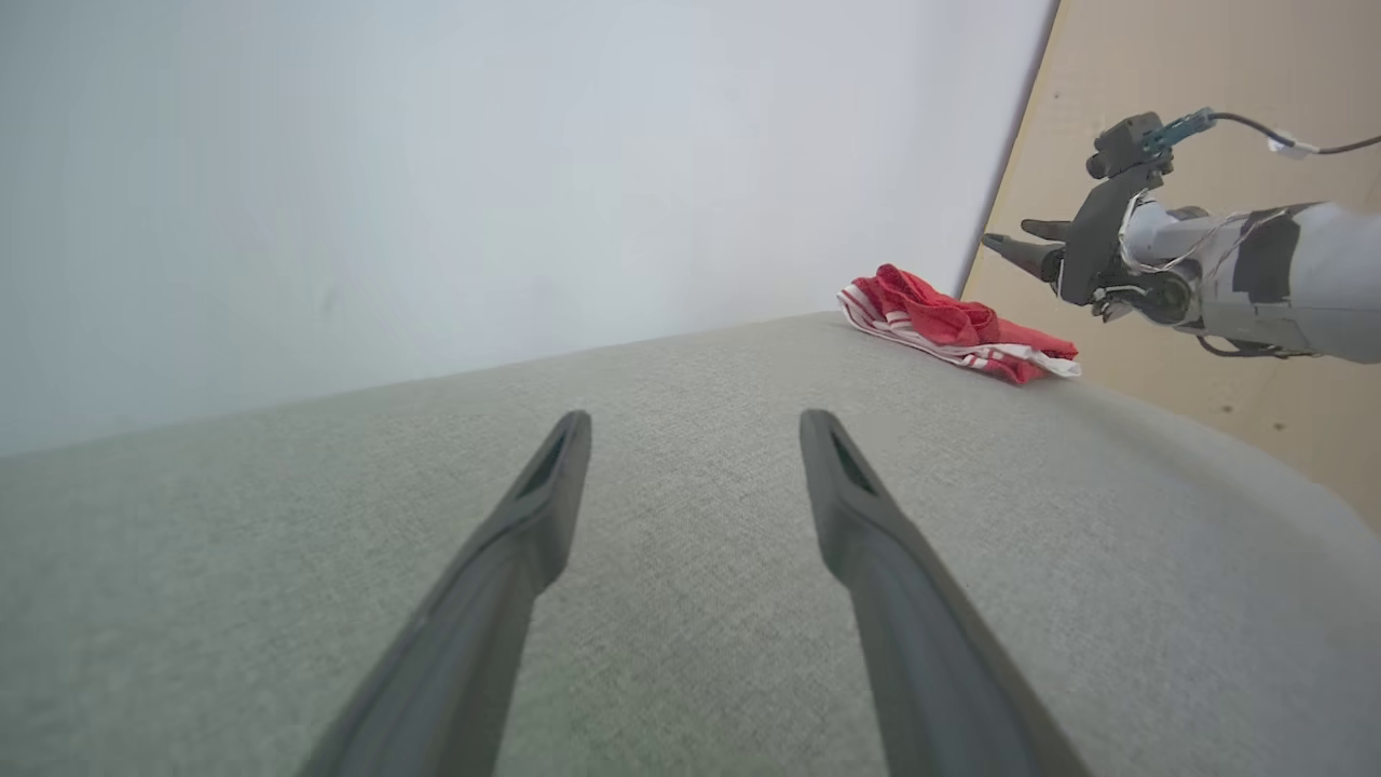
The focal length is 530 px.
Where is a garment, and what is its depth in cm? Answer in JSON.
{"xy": [949, 324], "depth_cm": 45.4}
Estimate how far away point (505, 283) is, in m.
0.464
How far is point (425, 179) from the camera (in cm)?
39.3
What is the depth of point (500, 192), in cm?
43.3
